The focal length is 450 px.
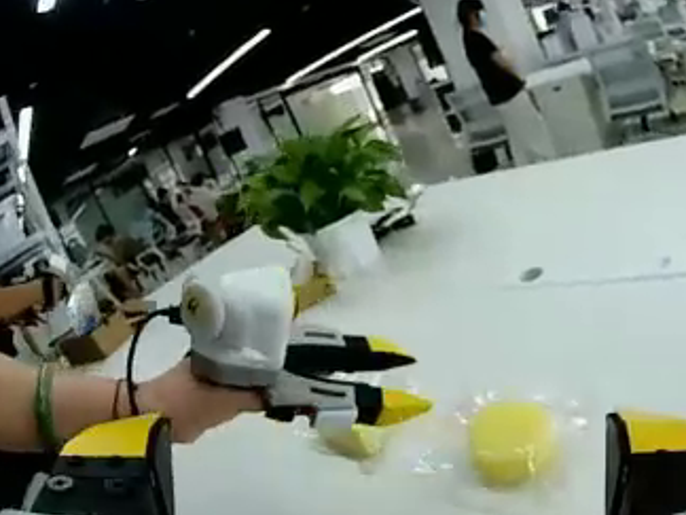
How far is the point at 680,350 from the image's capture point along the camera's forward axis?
1.170 feet

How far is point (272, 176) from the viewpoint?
94.2 cm

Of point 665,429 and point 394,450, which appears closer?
point 665,429

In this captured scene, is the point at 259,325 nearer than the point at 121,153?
Yes

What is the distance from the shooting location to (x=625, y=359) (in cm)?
39.7

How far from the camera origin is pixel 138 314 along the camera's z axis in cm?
140.2

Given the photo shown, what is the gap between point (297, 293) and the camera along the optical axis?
3.025 ft

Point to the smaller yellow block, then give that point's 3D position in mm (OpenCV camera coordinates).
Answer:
[354,439], at (9, 201, 464)

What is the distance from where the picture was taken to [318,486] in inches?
17.72

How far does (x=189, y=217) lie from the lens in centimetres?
583.4

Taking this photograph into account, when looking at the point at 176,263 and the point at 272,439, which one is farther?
the point at 176,263

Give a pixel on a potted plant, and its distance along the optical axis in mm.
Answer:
(322, 181), 908 mm

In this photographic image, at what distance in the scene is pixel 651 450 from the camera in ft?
0.249

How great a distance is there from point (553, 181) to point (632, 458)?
1.019 metres

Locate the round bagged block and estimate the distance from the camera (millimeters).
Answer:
(509, 441), 345 millimeters

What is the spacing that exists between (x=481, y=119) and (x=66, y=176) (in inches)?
203.62

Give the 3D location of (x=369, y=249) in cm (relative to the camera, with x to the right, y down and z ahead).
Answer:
(5.9, -1.9, 100.1)

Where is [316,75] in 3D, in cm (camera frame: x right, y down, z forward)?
(-38.2, -237.7, 552.2)

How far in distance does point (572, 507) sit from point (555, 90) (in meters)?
3.192

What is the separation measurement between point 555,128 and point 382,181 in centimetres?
258.1
